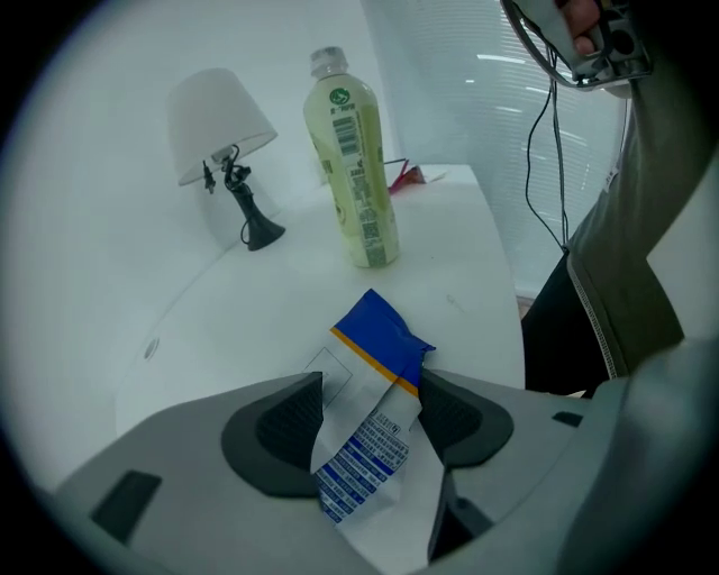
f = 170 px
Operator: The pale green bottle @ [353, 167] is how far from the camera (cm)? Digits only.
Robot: 13.9
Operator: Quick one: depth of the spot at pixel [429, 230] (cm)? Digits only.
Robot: 24.9
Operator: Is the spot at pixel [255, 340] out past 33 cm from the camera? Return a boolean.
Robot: False
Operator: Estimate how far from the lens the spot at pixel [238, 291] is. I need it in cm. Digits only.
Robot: 25.1
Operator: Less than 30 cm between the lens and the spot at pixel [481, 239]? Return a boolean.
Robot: True
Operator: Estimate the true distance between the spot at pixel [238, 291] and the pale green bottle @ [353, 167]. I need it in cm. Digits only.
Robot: 26.3
